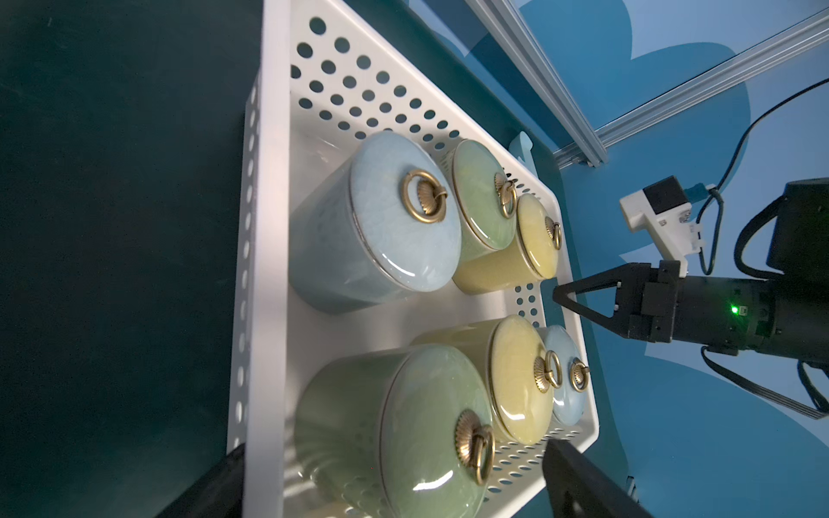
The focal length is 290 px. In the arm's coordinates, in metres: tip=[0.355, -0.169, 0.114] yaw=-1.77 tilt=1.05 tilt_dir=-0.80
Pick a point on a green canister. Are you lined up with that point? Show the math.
Green canister: at (395, 441)
Spot straight below the gripper: (285, 420)
Offset right in the image ≈ 0.010 m
Offset up in the image ≈ -0.003 m
Image right, in the arm's axes = (cos(yaw), sin(yaw)) = (cos(-1.77), sin(-1.77)) = (-0.198, -0.980)
Image up, in the arm's axes = (-sin(yaw), cos(yaw)) = (0.980, -0.198)
Move = offset right × image right + offset up × image up = 0.010 × (-0.198, -0.980) + (-0.003) × (0.980, -0.198) = (-0.005, -0.009) m
New position = tip + move = (0.355, -0.169) + (-0.005, -0.009) = (0.350, -0.178) m
Distance to move = √((-0.005)² + (-0.009)²) = 0.010 m
Lined up (within 0.02 m)? 0.010 < 0.02, so yes
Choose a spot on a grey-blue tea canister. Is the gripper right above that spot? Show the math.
Grey-blue tea canister: at (375, 225)
Spot straight below the gripper: (285, 420)
Offset right in the image ≈ -0.008 m (as if seen from straight overhead; perspective puts the point's pixel right of the landing spot)
Offset up in the image ≈ 0.077 m
Image right, in the arm's axes = (cos(yaw), sin(yaw)) = (cos(-1.77), sin(-1.77)) = (-0.198, -0.980)
Image up, in the arm's axes = (-sin(yaw), cos(yaw)) = (0.980, -0.198)
Move = offset right × image right + offset up × image up = -0.008 × (-0.198, -0.980) + 0.077 × (0.980, -0.198) = (0.077, -0.007) m
New position = tip + move = (0.355, -0.169) + (0.077, -0.007) = (0.432, -0.176) m
Distance to move = √(0.077² + (-0.007)²) = 0.077 m
Lined up (within 0.02 m)? 0.077 ≥ 0.02, so no
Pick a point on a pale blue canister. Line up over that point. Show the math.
Pale blue canister: at (571, 394)
Spot straight below the gripper: (285, 420)
Offset right in the image ≈ 0.182 m
Offset up in the image ≈ 0.010 m
Image right, in the arm's axes = (cos(yaw), sin(yaw)) = (cos(-1.77), sin(-1.77)) = (-0.198, -0.980)
Image up, in the arm's axes = (-sin(yaw), cos(yaw)) = (0.980, -0.198)
Move = offset right × image right + offset up × image up = 0.182 × (-0.198, -0.980) + 0.010 × (0.980, -0.198) = (-0.026, -0.180) m
New position = tip + move = (0.355, -0.169) + (-0.026, -0.180) = (0.329, -0.349) m
Distance to move = √((-0.026)² + (-0.180)²) = 0.182 m
Lined up to begin with (within 0.02 m)? 0.182 ≥ 0.02, so no
